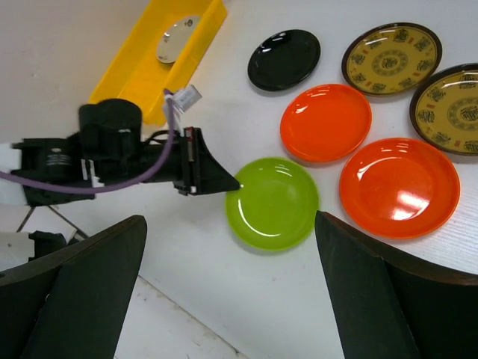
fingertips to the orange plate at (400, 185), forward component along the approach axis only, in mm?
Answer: 180 mm or so.
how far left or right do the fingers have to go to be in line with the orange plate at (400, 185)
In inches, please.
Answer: Looks like 9.2 in right.
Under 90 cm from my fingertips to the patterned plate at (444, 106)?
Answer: Yes
